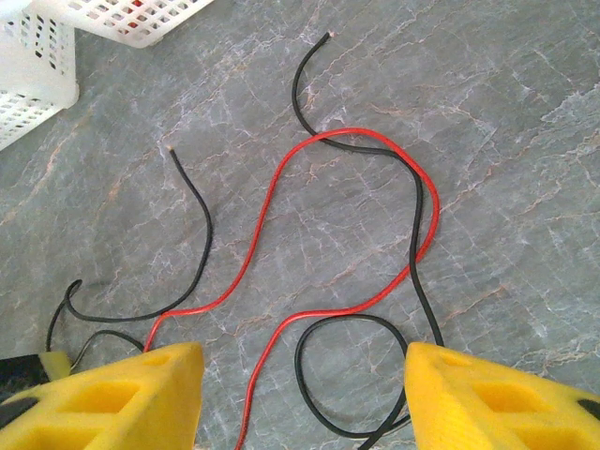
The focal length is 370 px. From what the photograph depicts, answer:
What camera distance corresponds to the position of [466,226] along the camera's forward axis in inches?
7.46

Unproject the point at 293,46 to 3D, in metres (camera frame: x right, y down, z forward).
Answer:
(-0.007, -0.126, 0.262)

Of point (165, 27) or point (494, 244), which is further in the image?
point (165, 27)

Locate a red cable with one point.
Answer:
(270, 192)

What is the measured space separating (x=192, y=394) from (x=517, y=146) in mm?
186

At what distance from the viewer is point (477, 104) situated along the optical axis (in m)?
0.199

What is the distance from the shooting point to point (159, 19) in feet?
0.982

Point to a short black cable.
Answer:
(207, 248)

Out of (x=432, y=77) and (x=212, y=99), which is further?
(x=212, y=99)

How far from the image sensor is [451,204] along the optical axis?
195mm

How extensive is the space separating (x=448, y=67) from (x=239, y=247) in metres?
0.171

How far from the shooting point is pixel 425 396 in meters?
0.080

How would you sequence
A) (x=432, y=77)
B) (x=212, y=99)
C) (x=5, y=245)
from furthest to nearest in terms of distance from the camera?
(x=5, y=245)
(x=212, y=99)
(x=432, y=77)

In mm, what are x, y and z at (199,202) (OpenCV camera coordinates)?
(-78, -14, 274)

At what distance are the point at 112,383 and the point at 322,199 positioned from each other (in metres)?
0.172

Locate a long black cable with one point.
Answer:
[415,234]

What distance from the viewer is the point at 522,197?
0.181 metres

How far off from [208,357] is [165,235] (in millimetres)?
99

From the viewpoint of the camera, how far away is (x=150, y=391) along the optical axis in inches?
2.59

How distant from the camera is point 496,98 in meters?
0.195
